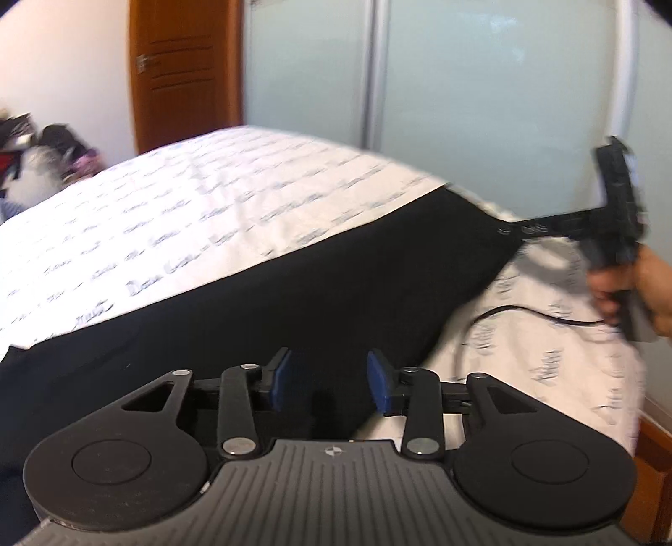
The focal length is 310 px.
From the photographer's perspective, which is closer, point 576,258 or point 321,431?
point 321,431

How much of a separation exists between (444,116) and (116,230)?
2.583 ft

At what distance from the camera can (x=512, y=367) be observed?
0.19m

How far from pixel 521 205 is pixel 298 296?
2.294 ft

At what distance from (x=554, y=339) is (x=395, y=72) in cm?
84.2

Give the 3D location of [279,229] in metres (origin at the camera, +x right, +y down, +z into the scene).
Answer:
(-0.056, -0.057, 0.318)

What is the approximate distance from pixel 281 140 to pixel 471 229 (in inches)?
17.30

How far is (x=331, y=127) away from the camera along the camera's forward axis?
1.00 meters

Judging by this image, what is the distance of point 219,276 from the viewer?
258 millimetres

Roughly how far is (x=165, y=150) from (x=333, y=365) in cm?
64.2

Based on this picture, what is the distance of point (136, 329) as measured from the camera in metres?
0.20

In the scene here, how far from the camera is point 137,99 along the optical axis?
1.63 m

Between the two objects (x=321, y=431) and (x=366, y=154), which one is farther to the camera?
(x=366, y=154)

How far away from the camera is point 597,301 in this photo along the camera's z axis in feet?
0.73

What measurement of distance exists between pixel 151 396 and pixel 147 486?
4.1cm

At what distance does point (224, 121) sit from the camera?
2.23 m

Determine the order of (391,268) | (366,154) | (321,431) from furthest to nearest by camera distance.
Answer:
(366,154)
(391,268)
(321,431)

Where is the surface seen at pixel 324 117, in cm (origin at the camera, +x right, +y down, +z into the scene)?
(-3.2, -59.1, 100.7)

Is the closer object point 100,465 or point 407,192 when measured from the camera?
point 100,465

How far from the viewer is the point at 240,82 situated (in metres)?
1.22

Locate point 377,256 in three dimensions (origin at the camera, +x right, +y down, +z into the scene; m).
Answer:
(0.039, -0.025, 0.282)

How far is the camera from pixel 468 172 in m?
0.75

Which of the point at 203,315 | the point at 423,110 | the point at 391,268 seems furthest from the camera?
the point at 423,110
